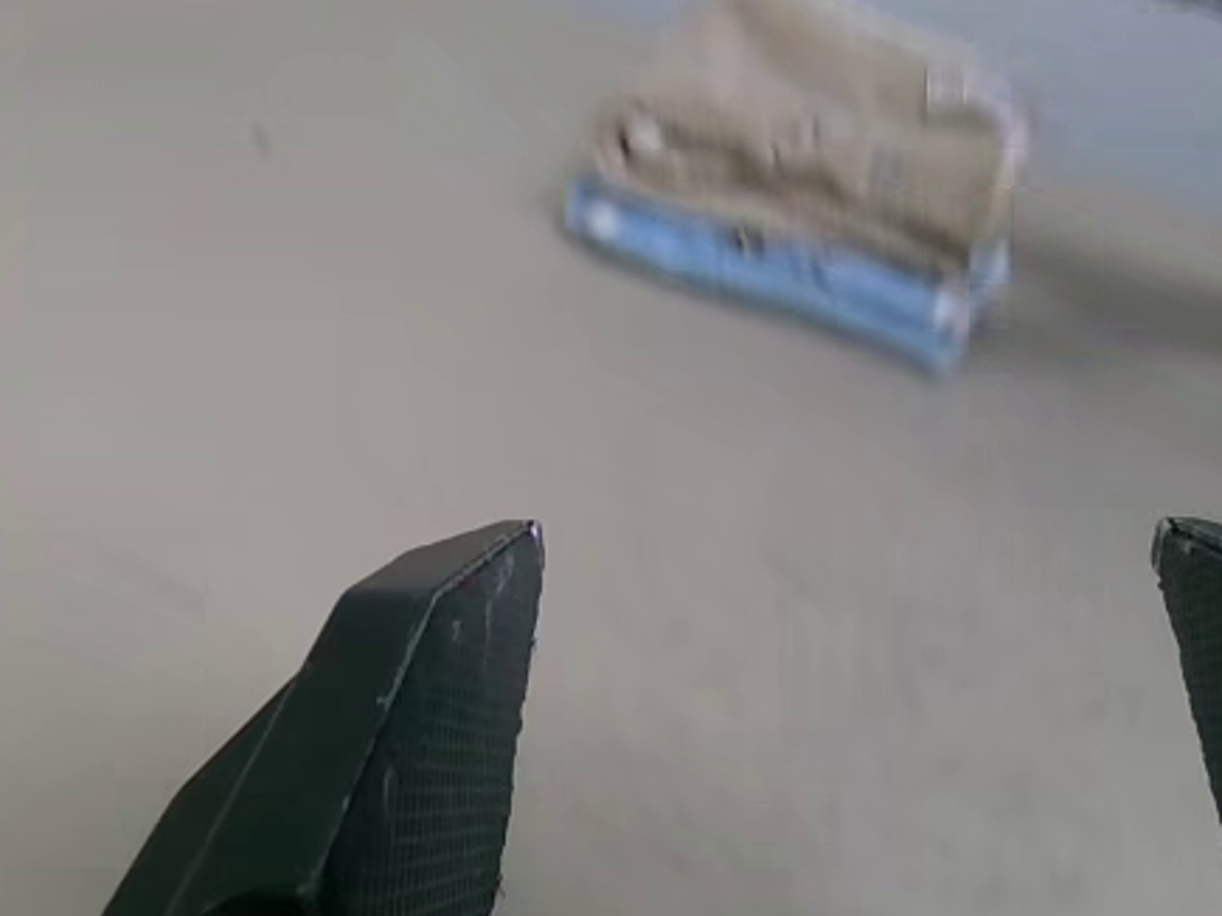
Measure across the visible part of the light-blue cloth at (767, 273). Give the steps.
True span ≈ 15.3 cm
Endpoints: (585, 241), (981, 311)
Span in the image = √((981 - 585)² + (311 - 241)²) = 402 px
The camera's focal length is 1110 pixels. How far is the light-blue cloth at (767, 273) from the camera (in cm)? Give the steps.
Distance from the camera = focal length · true span / span in the image = 1110 · 15.3 / 402 = 42.2 cm
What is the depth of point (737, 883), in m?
0.20
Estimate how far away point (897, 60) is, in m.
0.42
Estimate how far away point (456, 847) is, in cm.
7.7
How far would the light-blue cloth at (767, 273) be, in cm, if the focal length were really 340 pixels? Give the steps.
Distance from the camera = focal length · true span / span in the image = 340 · 15.3 / 402 = 12.9 cm
